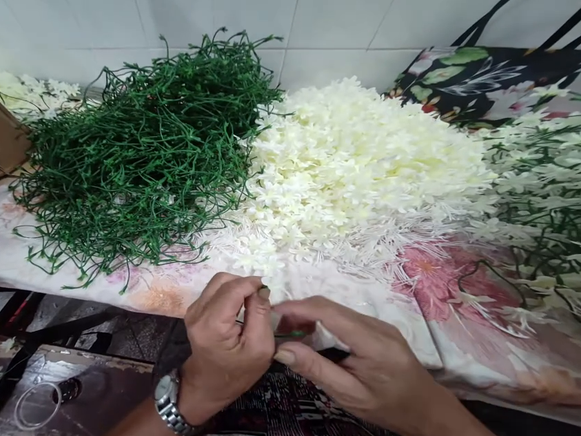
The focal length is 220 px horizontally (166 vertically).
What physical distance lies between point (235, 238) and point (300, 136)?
0.214 meters

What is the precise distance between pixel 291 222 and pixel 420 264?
15.5cm

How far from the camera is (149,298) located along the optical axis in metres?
0.206

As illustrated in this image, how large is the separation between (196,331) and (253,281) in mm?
58

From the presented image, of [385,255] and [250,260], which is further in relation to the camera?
[385,255]

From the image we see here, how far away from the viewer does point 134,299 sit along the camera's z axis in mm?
201

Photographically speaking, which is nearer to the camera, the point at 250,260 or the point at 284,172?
the point at 250,260

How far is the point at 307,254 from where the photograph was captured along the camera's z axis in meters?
0.289

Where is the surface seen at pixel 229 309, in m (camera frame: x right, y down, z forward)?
(-0.039, 0.082, 0.143)

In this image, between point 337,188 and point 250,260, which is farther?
point 337,188

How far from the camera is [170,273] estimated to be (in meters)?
0.228

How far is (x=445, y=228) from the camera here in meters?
0.344

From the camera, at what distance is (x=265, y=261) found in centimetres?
25.8

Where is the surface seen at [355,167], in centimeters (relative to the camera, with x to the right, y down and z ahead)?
(7.0, -7.8, 29.7)

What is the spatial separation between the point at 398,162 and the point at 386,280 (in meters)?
0.176

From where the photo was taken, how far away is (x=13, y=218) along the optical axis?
20.3 centimetres

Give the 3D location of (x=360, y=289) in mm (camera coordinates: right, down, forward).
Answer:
(69, 103, 281)

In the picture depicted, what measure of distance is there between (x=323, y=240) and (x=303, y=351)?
0.158 metres

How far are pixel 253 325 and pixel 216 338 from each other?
0.030 metres

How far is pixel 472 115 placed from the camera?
504 mm

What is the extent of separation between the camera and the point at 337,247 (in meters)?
0.296
